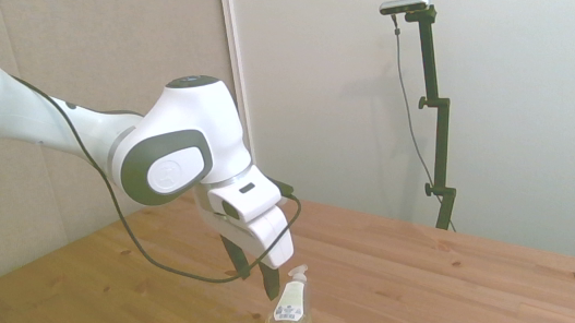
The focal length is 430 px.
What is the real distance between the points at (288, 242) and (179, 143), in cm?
19.6
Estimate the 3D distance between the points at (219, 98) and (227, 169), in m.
0.093
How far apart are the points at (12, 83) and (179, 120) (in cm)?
17.6
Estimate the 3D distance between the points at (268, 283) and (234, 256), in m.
0.082
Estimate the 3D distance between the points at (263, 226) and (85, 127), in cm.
25.9
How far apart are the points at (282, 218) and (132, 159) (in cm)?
20.2
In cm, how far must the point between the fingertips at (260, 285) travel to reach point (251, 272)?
3.2
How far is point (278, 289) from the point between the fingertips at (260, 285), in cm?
4.2
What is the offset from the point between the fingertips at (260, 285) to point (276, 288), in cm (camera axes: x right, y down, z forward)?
2.5, -0.8, -3.5
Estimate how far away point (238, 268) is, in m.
0.695
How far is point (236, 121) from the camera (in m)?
0.553
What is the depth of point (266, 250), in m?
0.547
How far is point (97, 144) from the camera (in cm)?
55.5
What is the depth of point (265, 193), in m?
0.551
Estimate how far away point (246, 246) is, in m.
0.604
